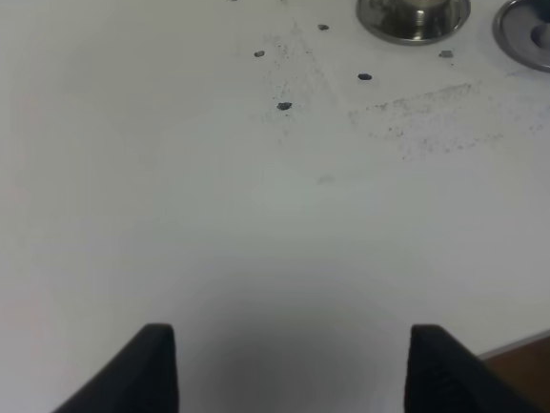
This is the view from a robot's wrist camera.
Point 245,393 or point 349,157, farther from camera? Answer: point 349,157
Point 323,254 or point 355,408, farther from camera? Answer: point 323,254
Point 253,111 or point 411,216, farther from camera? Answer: point 253,111
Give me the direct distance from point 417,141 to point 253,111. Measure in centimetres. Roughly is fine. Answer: 12 centimeters
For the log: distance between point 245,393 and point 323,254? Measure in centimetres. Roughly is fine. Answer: 10 centimeters
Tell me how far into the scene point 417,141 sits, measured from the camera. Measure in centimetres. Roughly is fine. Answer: 42 centimeters
